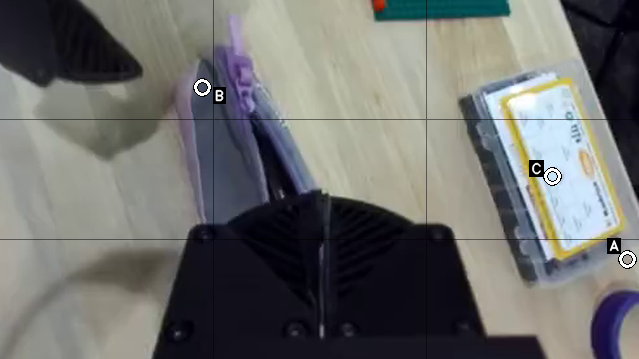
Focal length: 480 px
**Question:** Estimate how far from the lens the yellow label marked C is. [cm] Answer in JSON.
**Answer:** {"result_cm": 44.8}

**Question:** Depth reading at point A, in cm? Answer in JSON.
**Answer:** {"result_cm": 51.3}

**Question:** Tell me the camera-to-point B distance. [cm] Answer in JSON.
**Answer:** {"result_cm": 35.4}

